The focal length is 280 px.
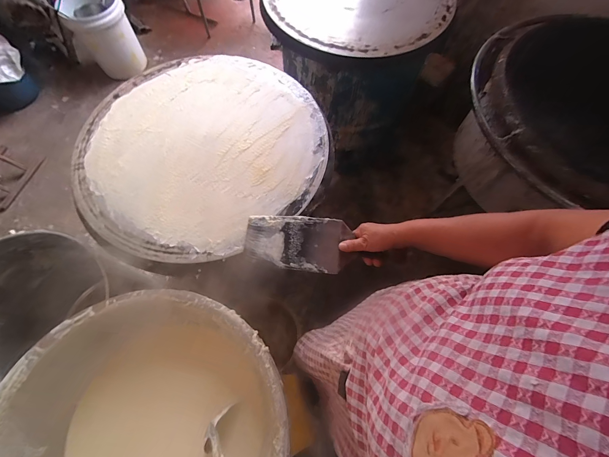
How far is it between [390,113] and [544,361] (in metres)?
1.507

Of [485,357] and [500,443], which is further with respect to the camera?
[485,357]

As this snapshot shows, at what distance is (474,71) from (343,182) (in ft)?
2.805

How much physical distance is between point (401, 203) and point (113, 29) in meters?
1.949

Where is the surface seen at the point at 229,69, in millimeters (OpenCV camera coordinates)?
(-221, -465, 820)

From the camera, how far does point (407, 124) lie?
1541mm

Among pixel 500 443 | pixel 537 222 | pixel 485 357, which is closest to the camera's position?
pixel 500 443

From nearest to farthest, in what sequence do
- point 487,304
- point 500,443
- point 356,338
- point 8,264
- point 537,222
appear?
point 500,443 → point 487,304 → point 537,222 → point 356,338 → point 8,264

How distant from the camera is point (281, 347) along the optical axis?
97.2 centimetres

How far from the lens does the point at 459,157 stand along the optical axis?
0.981m

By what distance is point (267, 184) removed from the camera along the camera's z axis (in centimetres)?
66.6

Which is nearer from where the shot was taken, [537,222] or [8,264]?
[537,222]

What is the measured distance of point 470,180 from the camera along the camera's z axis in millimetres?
930

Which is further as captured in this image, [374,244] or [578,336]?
[374,244]

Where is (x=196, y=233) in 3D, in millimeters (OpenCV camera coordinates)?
(-237, 11, 616)

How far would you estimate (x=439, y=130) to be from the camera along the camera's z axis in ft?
5.125

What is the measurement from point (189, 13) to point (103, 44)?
74.9cm

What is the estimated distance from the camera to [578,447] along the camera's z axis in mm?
138

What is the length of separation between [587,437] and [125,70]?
2.344 metres

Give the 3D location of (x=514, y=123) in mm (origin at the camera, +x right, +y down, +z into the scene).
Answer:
(538, -269, 717)

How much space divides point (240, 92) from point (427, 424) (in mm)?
814

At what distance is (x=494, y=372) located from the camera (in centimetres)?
19.5

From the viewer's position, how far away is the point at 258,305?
1.046m
